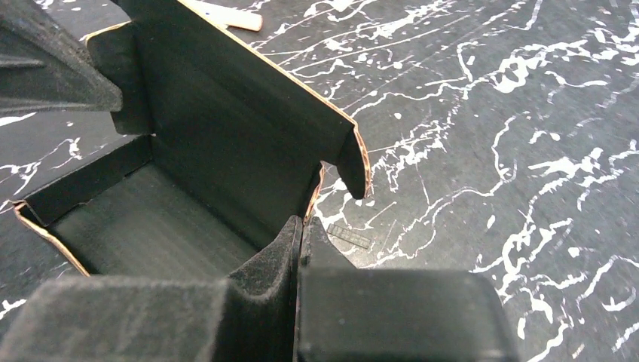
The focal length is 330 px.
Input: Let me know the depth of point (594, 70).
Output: 28.1 cm
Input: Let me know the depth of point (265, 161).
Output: 15.3 cm
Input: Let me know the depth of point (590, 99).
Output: 27.0 cm
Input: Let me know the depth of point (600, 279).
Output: 21.8 cm
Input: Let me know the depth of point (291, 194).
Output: 15.7 cm
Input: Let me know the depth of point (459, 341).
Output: 3.0 cm
